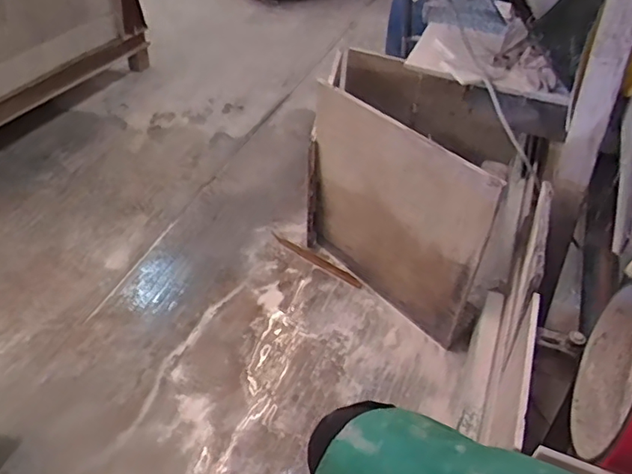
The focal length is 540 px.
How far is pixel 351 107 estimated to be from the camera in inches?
51.13

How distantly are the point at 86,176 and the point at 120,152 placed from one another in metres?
0.158

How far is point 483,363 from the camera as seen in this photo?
3.993 ft

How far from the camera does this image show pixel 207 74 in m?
2.390

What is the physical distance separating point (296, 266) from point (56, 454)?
822 millimetres

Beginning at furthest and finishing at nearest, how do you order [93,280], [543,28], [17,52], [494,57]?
[17,52]
[93,280]
[494,57]
[543,28]

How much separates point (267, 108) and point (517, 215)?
121.6 cm

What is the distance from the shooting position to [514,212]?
155.6 cm

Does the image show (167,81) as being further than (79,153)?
Yes

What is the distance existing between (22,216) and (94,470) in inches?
34.71

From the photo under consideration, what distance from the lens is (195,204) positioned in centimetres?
186.1

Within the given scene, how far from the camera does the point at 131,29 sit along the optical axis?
2.293 metres

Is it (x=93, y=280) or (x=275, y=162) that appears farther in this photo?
(x=275, y=162)

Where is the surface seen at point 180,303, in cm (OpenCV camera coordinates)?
(-39.5, 19.5, 158.0)

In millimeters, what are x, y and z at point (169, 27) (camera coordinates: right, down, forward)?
(-644, -922, 2421)

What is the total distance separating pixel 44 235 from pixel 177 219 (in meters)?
0.409

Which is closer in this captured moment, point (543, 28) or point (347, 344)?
point (543, 28)

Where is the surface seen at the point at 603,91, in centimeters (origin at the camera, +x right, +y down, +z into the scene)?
(55.0, -27.8, 103.6)

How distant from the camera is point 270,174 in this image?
6.656ft

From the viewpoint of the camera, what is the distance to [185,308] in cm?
157.1

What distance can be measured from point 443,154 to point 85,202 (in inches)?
48.63

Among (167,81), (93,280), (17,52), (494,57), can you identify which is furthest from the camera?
(167,81)

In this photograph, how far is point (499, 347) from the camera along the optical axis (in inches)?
45.60
